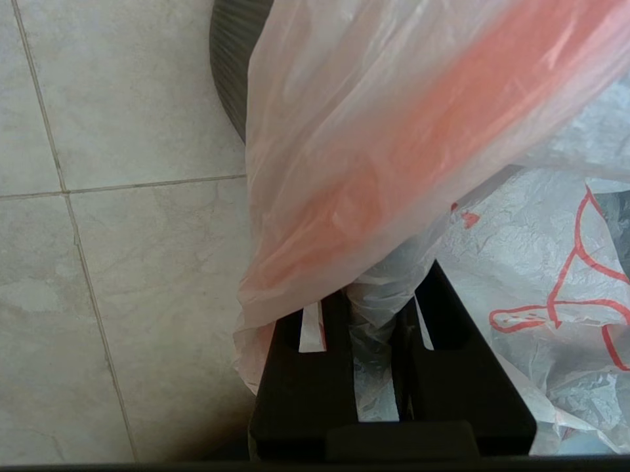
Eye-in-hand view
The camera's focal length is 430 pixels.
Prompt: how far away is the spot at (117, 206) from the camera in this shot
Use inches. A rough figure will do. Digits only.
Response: 14

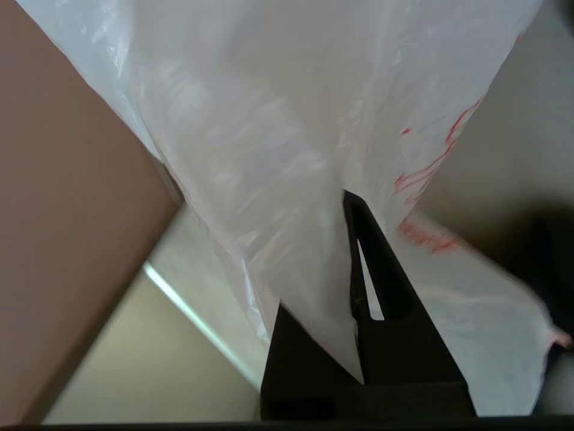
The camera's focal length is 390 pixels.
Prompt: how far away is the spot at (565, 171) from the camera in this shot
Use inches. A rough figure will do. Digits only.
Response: 17

